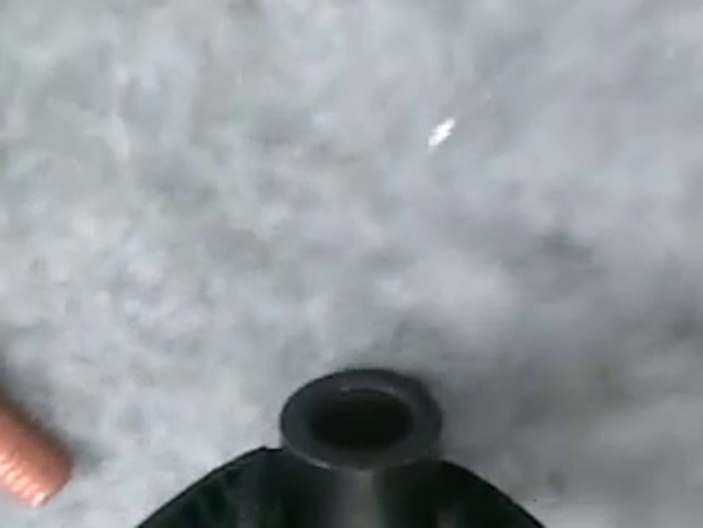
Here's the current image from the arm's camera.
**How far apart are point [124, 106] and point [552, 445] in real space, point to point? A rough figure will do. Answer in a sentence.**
A straight line from point [124, 106] to point [552, 445] would be 6 cm long.

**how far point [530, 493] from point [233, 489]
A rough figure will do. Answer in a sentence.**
Measured in 3D, the distance from point [530, 493] to point [233, 489] is 4 cm.

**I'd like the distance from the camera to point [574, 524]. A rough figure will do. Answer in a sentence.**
The camera depth at point [574, 524] is 13 cm.

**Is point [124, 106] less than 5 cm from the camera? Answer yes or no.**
No

